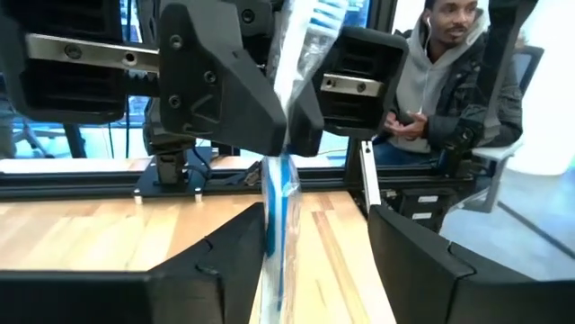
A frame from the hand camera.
> What is the true 3D distance from point column 377, row 125 to point column 438, row 309?
13.7 cm.
> From where this photo was taken, how far away is point column 438, row 309?
6.5 cm.
> From this vantage point, how far off is point column 548, row 15?
207.2 cm.
> how far away is point column 85, row 166 from the camera in this shot
60.8 cm.
> Check the photo: how much farther is point column 25, row 262 than point column 287, row 41?
29.8 cm.
> Point column 388, row 69 — depth?
17.4 cm.
